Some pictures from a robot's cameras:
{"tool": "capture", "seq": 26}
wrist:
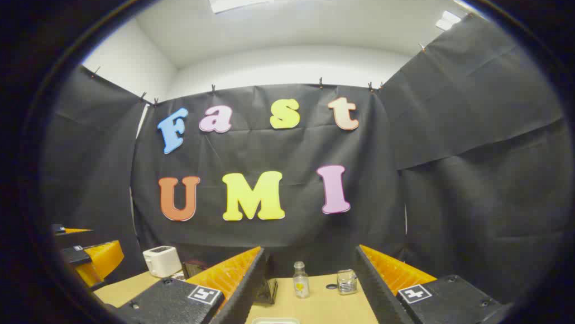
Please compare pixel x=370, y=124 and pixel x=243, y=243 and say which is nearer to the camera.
pixel x=243, y=243
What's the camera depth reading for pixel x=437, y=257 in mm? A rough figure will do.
523 mm
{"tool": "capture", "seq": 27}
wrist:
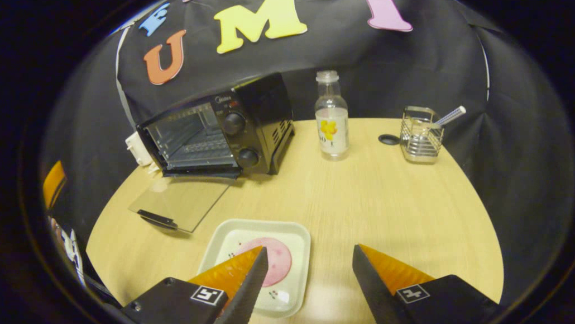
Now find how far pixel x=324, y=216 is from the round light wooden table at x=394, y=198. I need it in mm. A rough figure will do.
116 mm
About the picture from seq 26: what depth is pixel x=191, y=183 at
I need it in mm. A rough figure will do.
1004 mm
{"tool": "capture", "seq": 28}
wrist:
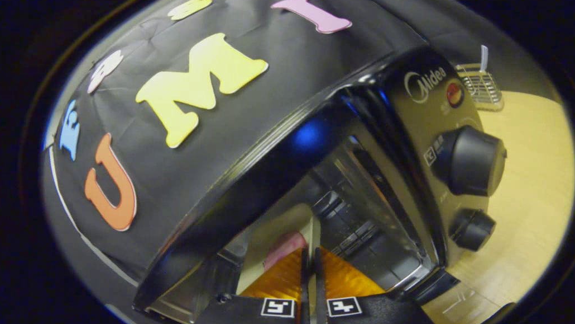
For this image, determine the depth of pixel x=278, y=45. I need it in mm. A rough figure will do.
415 mm
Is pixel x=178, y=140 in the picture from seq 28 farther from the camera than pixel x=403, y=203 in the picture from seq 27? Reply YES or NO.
YES
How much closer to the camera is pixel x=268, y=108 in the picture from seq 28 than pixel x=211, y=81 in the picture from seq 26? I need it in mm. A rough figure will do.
1434 mm
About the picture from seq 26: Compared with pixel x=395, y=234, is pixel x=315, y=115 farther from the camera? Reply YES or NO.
YES
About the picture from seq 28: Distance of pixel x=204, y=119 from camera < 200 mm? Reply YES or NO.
NO
